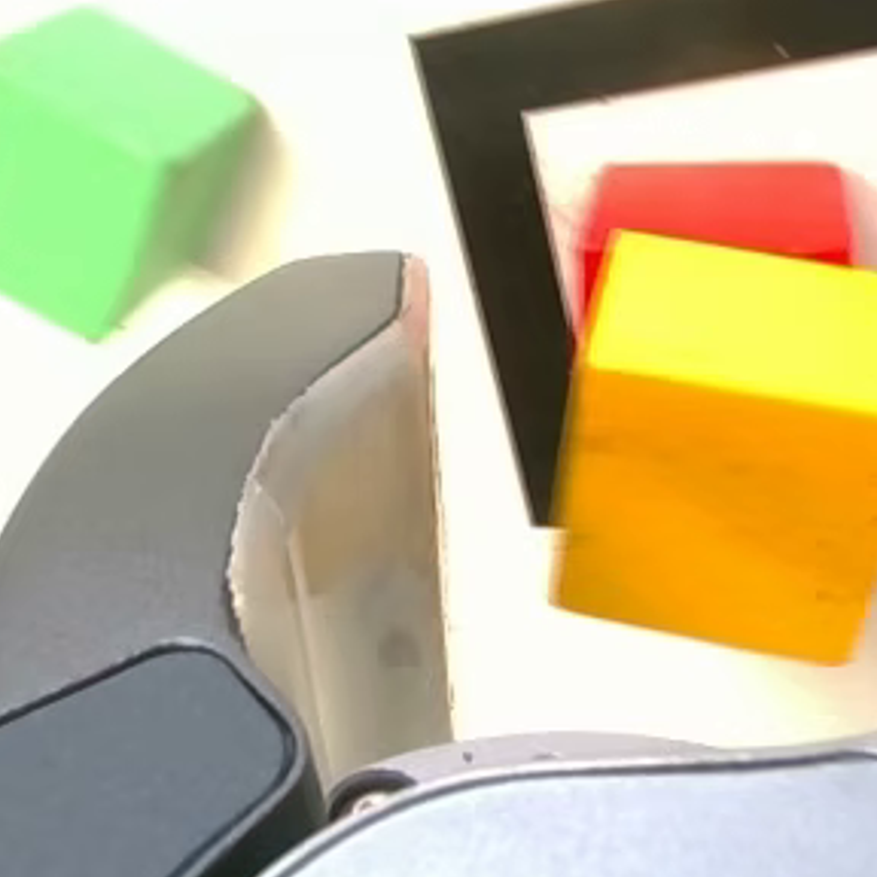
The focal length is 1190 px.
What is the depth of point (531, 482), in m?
0.25
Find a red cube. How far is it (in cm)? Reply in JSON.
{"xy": [717, 205], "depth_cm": 19.1}
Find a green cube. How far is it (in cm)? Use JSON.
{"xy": [83, 162], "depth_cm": 19.3}
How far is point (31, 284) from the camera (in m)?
0.21
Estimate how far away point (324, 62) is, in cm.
21.8
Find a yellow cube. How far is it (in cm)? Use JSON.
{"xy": [738, 443], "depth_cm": 14.4}
